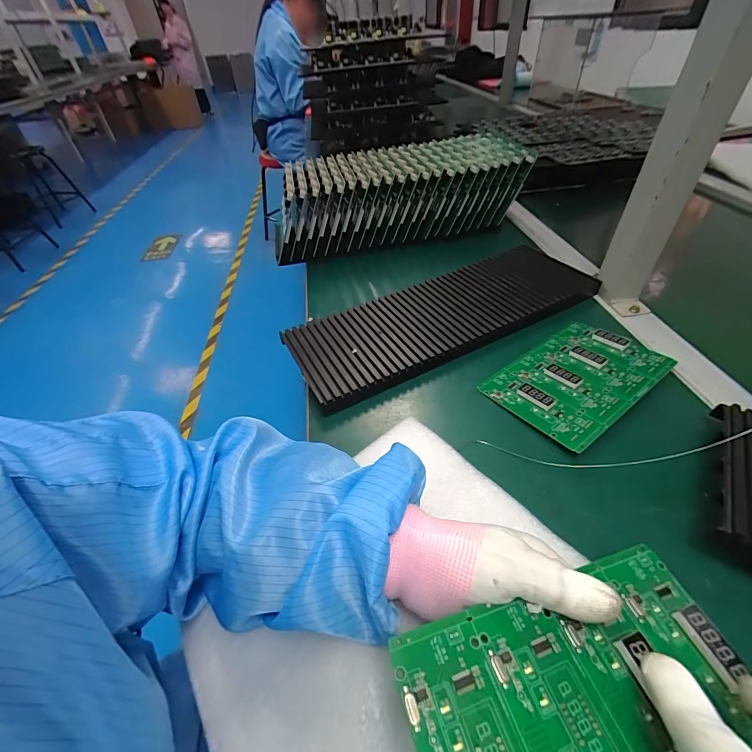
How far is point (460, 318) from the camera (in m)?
0.460
